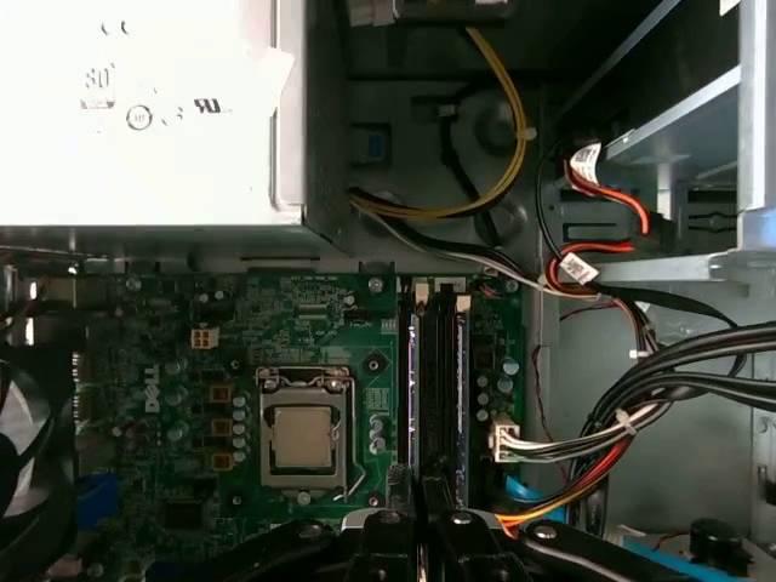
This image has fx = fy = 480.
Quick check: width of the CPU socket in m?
0.047 metres, roughly.
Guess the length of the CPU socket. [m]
Around 0.066 metres, longest side.
